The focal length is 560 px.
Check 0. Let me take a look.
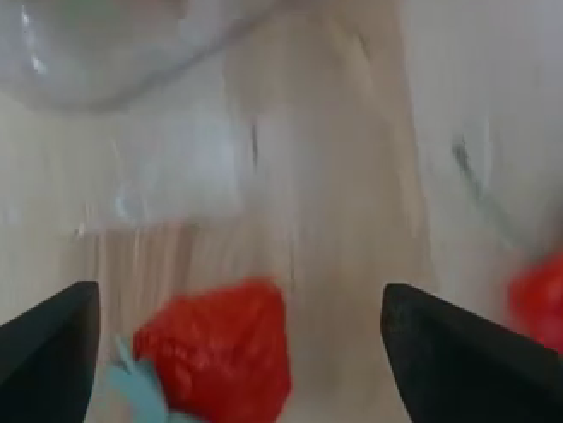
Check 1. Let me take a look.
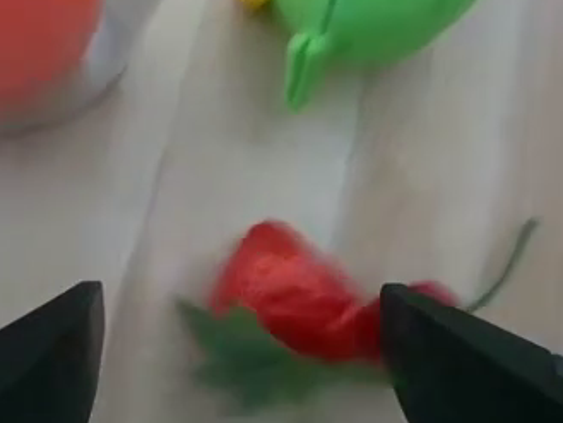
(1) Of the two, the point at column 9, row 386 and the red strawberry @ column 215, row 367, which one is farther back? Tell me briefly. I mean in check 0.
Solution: The farther one is the red strawberry @ column 215, row 367.
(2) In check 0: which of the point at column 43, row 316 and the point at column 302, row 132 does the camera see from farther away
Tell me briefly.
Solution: That would be the point at column 302, row 132.
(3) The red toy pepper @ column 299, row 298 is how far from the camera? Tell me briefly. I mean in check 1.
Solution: 12.0 cm, roughly.
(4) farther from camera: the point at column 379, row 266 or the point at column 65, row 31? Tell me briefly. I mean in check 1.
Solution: The point at column 379, row 266, by depth.
